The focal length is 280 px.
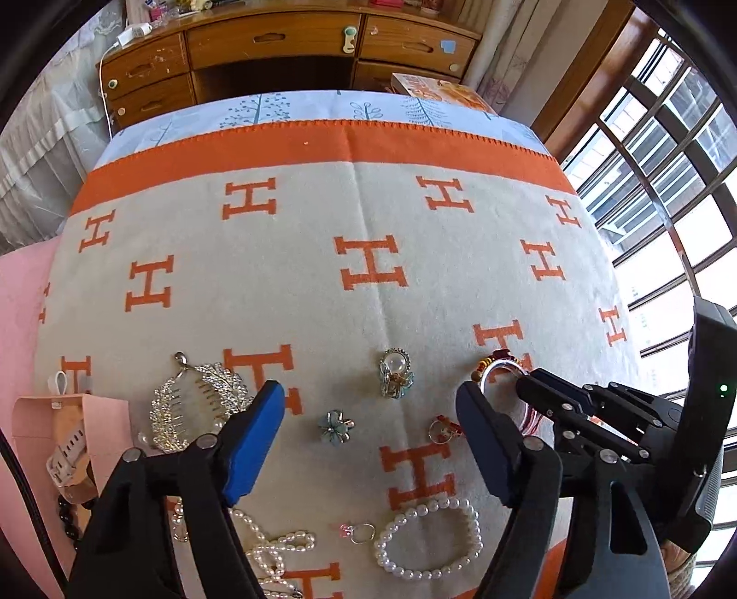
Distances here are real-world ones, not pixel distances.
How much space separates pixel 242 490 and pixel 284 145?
275 millimetres

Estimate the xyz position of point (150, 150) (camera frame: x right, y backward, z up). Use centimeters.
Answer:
(-24.9, -21.4, 18.7)

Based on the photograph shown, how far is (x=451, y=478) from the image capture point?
0.158 meters

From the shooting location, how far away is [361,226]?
211mm

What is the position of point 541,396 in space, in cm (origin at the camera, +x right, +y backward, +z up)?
(11.4, -15.4, -5.4)

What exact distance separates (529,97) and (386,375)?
0.904 m

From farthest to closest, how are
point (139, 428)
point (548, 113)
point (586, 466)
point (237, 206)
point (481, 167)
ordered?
point (548, 113), point (481, 167), point (237, 206), point (139, 428), point (586, 466)

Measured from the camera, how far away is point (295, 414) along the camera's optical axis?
16.0cm

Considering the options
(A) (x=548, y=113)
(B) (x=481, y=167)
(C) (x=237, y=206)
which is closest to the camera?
(C) (x=237, y=206)

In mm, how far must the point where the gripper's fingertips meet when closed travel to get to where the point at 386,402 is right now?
47

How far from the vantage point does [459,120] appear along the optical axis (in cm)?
30.1

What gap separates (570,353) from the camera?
20.5 centimetres

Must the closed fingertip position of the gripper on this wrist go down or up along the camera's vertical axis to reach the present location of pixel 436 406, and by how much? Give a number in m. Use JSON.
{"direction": "down", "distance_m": 0.026}

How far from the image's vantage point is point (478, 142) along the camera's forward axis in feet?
0.937

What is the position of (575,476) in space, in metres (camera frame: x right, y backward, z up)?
(0.070, -0.064, -0.055)

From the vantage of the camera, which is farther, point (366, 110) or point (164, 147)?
point (366, 110)

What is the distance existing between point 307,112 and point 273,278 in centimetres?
22.1

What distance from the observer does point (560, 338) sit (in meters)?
0.208

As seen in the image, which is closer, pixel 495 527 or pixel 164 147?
pixel 495 527

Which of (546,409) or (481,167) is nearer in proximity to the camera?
(546,409)

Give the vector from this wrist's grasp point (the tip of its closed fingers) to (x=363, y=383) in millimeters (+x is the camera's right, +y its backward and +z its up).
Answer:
(-2, -42, -9)

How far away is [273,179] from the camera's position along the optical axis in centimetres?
21.7

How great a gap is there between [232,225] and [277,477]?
7.18 inches

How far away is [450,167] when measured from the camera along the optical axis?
25.5cm

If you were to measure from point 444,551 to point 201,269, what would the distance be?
0.265 m

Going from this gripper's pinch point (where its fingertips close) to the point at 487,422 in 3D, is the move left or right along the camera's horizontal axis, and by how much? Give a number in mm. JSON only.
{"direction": "right", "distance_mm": 40}

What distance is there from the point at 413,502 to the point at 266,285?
17.4cm
